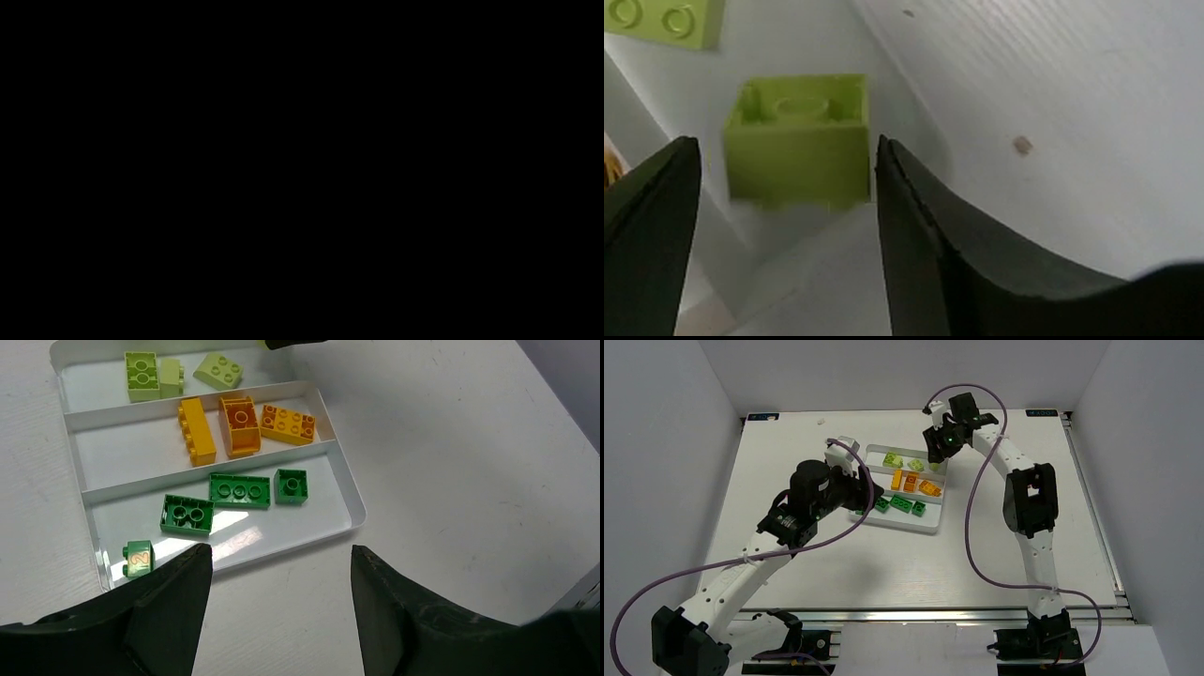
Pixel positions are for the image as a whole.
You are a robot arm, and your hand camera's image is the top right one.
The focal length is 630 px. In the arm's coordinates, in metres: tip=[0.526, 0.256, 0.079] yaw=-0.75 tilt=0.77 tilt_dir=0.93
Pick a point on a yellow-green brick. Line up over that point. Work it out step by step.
Yellow-green brick: at (799, 143)
Where the gripper would land: (787, 152)
Offset right in the picture ≈ 0.003 m
Offset up in the picture ≈ 0.003 m
Picture right, in the arm's axes = (cos(yaw), sin(yaw)) = (cos(-0.75), sin(-0.75)) = (0.732, -0.682)
Picture up, in the arm's axes = (-sin(yaw), cos(yaw)) = (0.682, 0.732)
Move = offset right * picture right + offset up * picture up = 0.003 * (0.732, -0.682) + 0.003 * (0.682, 0.732) = (0.004, 0.000) m
New position = tip + move = (0.526, 0.256) + (0.004, 0.000) = (0.530, 0.256) m
Distance to move = sqrt(0.004^2 + 0.000^2) = 0.004 m
Already lined up (within 0.02 m)? 0.004 < 0.02, so yes
